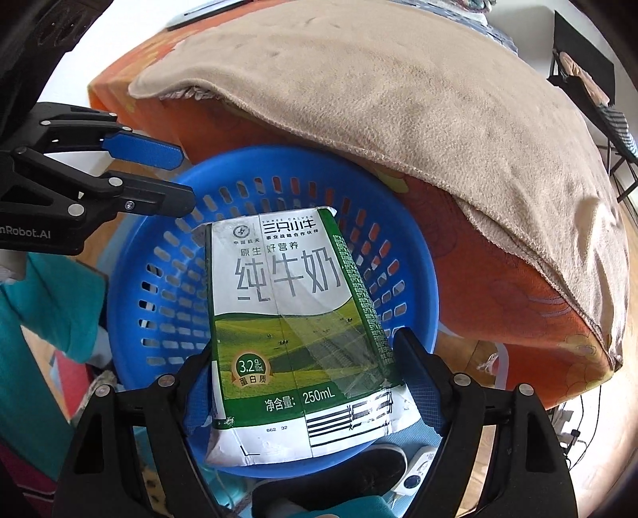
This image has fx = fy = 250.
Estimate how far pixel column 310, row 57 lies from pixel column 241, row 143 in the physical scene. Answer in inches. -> 4.3 in
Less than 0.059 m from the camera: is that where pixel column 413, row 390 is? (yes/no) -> no
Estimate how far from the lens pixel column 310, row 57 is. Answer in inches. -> 5.8 in
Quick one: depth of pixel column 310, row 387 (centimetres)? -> 8.2 cm
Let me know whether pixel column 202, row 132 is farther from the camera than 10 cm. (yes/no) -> yes
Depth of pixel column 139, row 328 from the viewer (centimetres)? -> 16.1 cm
